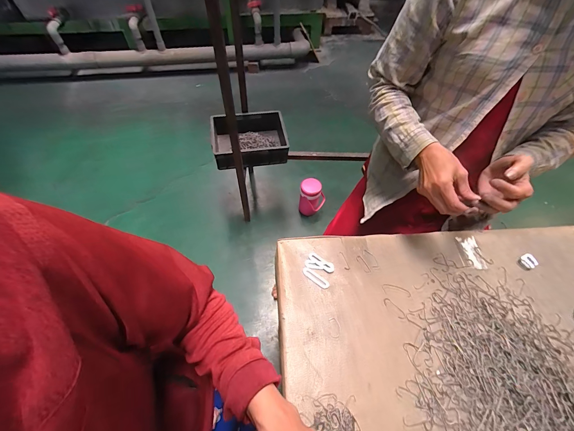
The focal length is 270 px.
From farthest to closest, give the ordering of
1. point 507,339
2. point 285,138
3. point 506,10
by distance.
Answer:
point 285,138 → point 507,339 → point 506,10

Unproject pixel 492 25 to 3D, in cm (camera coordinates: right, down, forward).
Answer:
(32.0, -29.6, 42.2)

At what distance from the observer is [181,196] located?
170.5 cm

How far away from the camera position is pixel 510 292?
508 mm

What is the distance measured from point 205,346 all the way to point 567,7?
0.681 meters

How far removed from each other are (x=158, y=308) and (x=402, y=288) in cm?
42.6

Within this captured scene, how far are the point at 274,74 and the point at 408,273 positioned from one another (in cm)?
248.6

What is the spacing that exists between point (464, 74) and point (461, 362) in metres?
0.484

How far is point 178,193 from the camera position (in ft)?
5.627

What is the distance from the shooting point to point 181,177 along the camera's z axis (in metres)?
1.748

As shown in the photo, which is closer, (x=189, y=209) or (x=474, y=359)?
(x=474, y=359)

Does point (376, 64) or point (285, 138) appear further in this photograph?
point (285, 138)

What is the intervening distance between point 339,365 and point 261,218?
47.29 inches

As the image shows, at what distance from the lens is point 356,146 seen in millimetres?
1998

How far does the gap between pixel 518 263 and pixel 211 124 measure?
1.259 metres

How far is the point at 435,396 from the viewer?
408 mm

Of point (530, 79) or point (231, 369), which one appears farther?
point (530, 79)

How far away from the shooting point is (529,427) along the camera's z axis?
0.387m

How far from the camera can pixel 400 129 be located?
528mm

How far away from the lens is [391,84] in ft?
1.834

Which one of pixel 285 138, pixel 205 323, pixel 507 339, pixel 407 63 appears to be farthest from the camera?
pixel 285 138

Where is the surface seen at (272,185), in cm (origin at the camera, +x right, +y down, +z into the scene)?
(-9.7, -19.4, 172.7)

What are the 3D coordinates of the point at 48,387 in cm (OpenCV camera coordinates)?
(-11.5, 8.3, 12.7)
